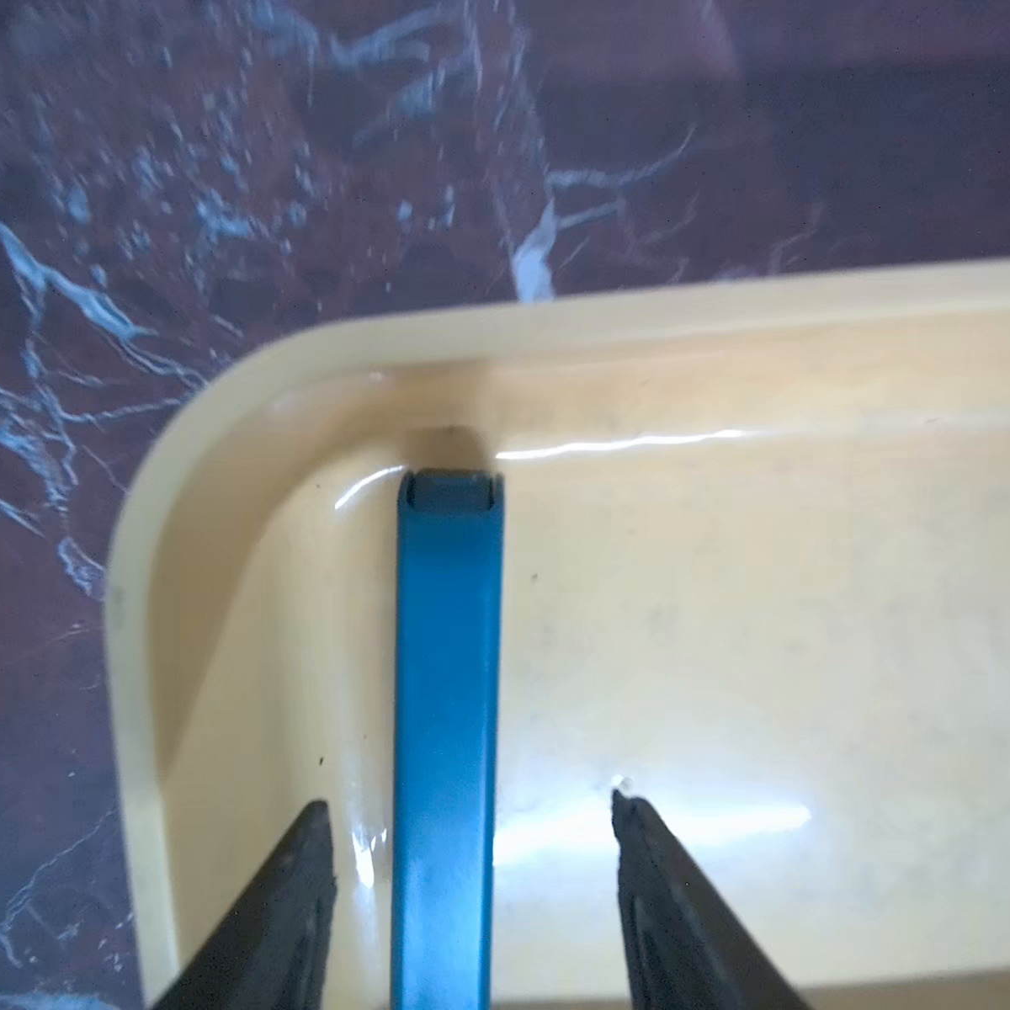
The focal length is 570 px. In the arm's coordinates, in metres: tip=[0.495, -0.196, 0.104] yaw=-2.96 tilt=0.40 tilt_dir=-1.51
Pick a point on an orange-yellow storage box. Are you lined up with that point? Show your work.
Orange-yellow storage box: pixel (140, 541)
Spot straight below the gripper: (465, 704)
Offset right in the picture ≈ -0.058 m
Offset up in the picture ≈ 0.043 m
Picture right, in the arm's axes = (cos(yaw), sin(yaw)) = (cos(-2.96), sin(-2.96)) = (-0.984, -0.181)
Picture up, in the arm's axes = (-sin(yaw), cos(yaw)) = (0.181, -0.984)
Move = offset right · picture right + offset up · picture up = -0.058 · (-0.984, -0.181) + 0.043 · (0.181, -0.984) = (0.065, -0.032) m
New position = tip + move = (0.495, -0.196) + (0.065, -0.032) = (0.560, -0.228) m
Distance to move = √(0.065² + (-0.032)²) = 0.072 m
Lined up (within 0.02 m)? 0.072 ≥ 0.02, so no
